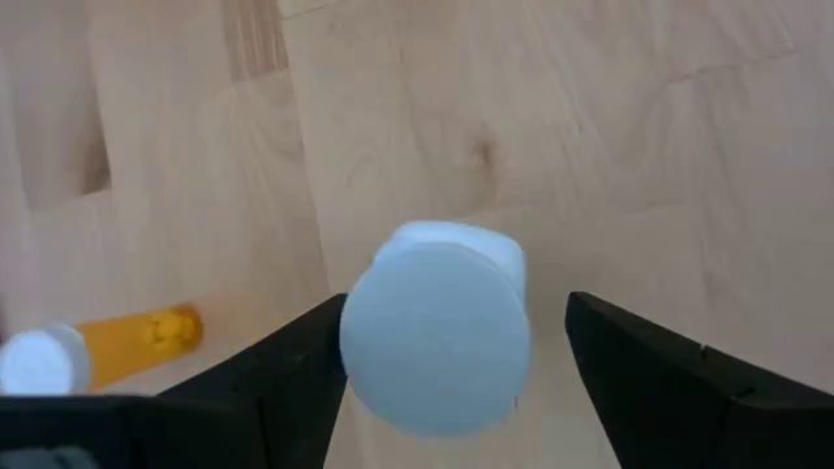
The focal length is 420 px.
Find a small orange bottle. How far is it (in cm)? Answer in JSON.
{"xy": [61, 358], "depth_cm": 12.4}
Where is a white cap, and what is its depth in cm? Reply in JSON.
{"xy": [435, 326], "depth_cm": 8.0}
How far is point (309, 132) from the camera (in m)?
0.174
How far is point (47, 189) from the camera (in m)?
0.195
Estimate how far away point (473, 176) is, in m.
0.163
